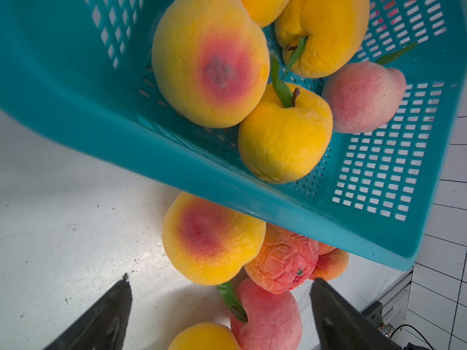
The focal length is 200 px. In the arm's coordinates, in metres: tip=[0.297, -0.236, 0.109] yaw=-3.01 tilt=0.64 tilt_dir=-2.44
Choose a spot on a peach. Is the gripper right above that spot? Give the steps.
Peach: pixel (210, 55)
Spot straight below the gripper: (187, 255)
Offset right in the picture ~ 0.010 m
Offset up in the picture ~ 0.107 m
Picture right, in the arm's axes = (cos(yaw), sin(yaw)) = (cos(-3.01), sin(-3.01)) = (-0.991, -0.131)
Picture up, in the arm's axes = (-sin(yaw), cos(yaw)) = (0.131, -0.991)
Move = offset right * picture right + offset up * picture up = 0.010 * (-0.991, -0.131) + 0.107 * (0.131, -0.991) = (0.004, -0.107) m
Goal = tip + move = (0.297, -0.236) + (0.004, -0.107) = (0.301, -0.343) m
Length of the move = sqrt(0.004**2 + (-0.107)**2) = 0.107 m
Lined up (within 0.02 m)? 0.107 >= 0.02, so no
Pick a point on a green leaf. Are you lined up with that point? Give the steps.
Green leaf: pixel (393, 56)
Spot straight below the gripper: (187, 255)
Offset right in the picture ~ 0.272 m
Offset up in the picture ~ 0.162 m
Picture right, in the arm's axes = (cos(yaw), sin(yaw)) = (cos(-3.01), sin(-3.01)) = (-0.991, -0.131)
Picture up, in the arm's axes = (-sin(yaw), cos(yaw)) = (0.131, -0.991)
Move = offset right * picture right + offset up * picture up = 0.272 * (-0.991, -0.131) + 0.162 * (0.131, -0.991) = (-0.248, -0.196) m
Goal = tip + move = (0.297, -0.236) + (-0.248, -0.196) = (0.049, -0.432) m
Length of the move = sqrt((-0.248)**2 + (-0.196)**2) = 0.316 m
Lined up (within 0.02 m)? 0.316 >= 0.02, so no
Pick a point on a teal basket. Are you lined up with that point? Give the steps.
Teal basket: pixel (369, 188)
Spot straight below the gripper: (187, 255)
Offset right in the picture ~ 0.250 m
Offset up in the picture ~ 0.010 m
Picture right, in the arm's axes = (cos(yaw), sin(yaw)) = (cos(-3.01), sin(-3.01)) = (-0.991, -0.131)
Picture up, in the arm's axes = (-sin(yaw), cos(yaw)) = (0.131, -0.991)
Move = offset right * picture right + offset up * picture up = 0.250 * (-0.991, -0.131) + 0.010 * (0.131, -0.991) = (-0.246, -0.043) m
Goal = tip + move = (0.297, -0.236) + (-0.246, -0.043) = (0.051, -0.279) m
Length of the move = sqrt((-0.246)**2 + (-0.043)**2) = 0.250 m
Lined up (within 0.02 m)? 0.250 >= 0.02, so no
